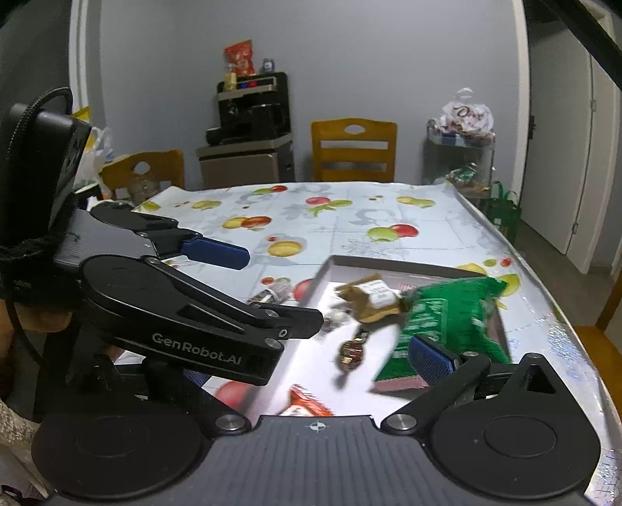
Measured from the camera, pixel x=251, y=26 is 1177 millimetres away.
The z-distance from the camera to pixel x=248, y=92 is 1261 millimetres.
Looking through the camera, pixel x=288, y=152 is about 1423 millimetres away.
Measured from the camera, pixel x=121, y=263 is 103 millimetres away.
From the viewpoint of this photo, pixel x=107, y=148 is 755 millimetres away.
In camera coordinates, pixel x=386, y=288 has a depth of 291 millimetres.
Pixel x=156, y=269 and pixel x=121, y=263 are 17 millimetres apart.
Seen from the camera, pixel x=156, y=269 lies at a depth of 115 millimetres.
